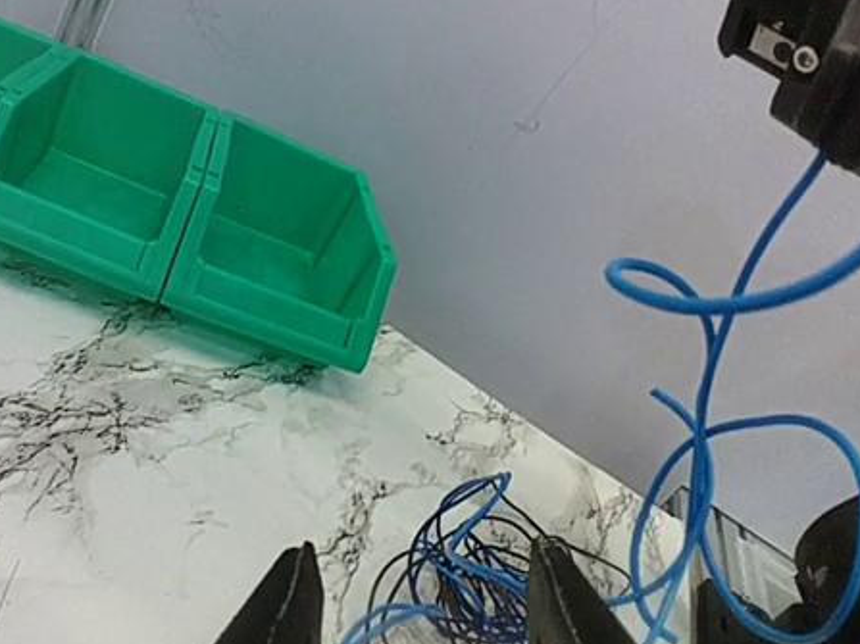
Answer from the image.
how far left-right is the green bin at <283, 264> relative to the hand left: 4.0 in
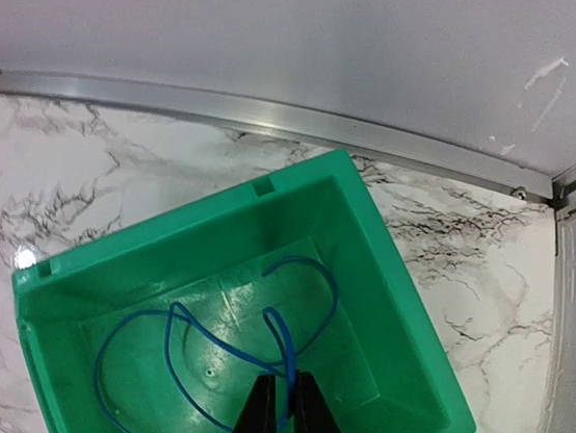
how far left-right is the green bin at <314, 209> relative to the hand right: 0.5 in
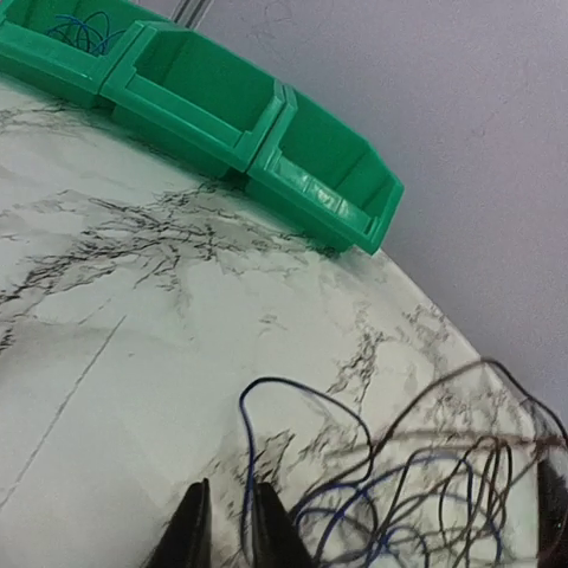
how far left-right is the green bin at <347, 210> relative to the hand right: 3.6 in
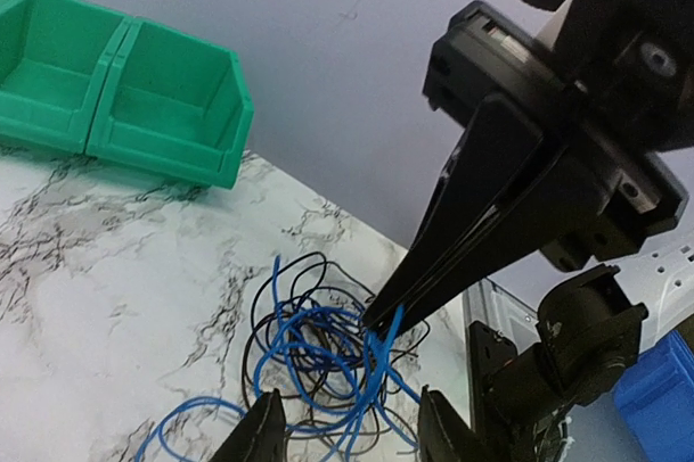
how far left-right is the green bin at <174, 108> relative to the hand left: 7.5 in
